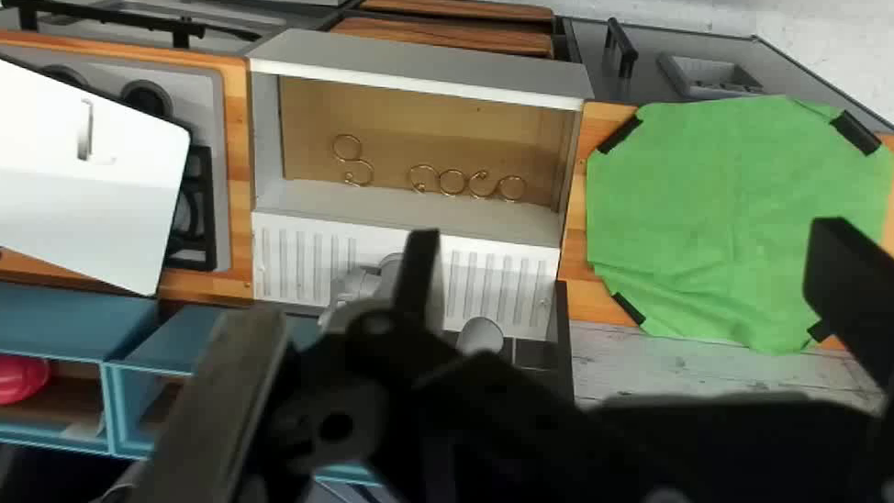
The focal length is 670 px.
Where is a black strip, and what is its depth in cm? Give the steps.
Pixel: (845, 123)
Opposite edges: (838, 117), (875, 150)
Apparent span = √((875 - 838)² + (150 - 117)²) = 50 px
Real span ≈ 4.9 cm
Distance from the camera = focal length · real span / apparent span = 670 · 4.9 / 50 = 65.7 cm
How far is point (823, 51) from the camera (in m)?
1.18
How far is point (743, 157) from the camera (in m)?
0.66
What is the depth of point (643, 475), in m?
0.07
